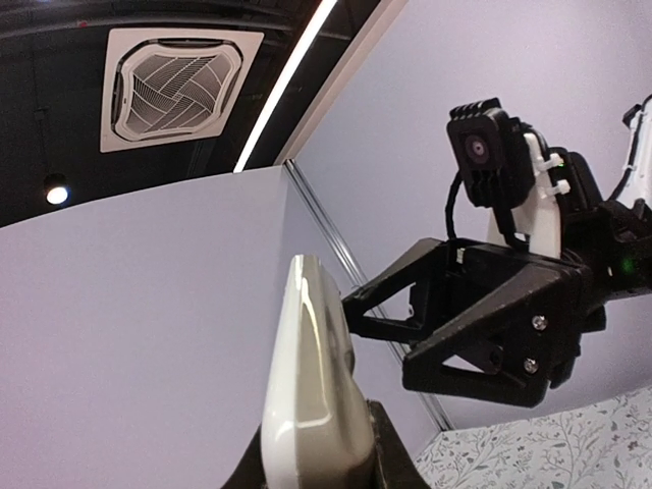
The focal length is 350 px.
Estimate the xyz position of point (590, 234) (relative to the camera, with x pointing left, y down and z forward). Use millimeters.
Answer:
(-195, -4, 202)

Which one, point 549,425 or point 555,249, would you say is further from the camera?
point 549,425

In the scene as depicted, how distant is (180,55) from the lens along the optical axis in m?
1.663

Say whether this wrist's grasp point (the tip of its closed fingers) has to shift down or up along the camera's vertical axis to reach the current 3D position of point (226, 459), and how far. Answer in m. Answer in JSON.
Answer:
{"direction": "down", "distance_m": 0.404}

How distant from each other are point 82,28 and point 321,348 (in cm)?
200.7

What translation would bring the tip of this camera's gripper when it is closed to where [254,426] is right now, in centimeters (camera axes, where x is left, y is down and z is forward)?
(15.0, 35.0, 57.6)

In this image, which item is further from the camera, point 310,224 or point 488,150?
point 310,224

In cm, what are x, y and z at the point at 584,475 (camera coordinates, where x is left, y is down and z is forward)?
(-40.2, 36.2, 34.3)

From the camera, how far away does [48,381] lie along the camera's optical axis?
19.82 inches

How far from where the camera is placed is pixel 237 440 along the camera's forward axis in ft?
2.092

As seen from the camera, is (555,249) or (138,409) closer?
(555,249)

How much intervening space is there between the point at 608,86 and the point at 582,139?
0.364 ft

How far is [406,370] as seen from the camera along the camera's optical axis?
0.117 m

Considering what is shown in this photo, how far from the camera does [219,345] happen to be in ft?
2.393

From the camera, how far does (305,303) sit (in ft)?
0.354

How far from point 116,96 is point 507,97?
196.2cm

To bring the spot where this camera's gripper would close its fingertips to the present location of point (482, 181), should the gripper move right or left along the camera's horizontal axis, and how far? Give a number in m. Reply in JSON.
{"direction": "right", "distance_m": 0.080}

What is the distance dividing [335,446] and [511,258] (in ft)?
0.460

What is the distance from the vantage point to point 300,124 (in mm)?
3091

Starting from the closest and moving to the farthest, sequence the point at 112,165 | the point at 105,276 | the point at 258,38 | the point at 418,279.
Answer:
1. the point at 418,279
2. the point at 105,276
3. the point at 258,38
4. the point at 112,165

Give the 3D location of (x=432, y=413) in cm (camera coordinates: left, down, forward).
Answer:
(-31.3, 49.5, 88.1)

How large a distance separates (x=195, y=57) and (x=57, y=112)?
3.058ft

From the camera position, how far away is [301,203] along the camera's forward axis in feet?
3.464

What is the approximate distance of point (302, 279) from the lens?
0.436ft

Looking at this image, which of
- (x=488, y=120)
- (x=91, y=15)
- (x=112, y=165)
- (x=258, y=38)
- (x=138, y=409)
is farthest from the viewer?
(x=112, y=165)

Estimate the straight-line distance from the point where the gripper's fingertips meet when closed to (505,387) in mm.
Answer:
90

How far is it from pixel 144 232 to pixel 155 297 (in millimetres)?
168
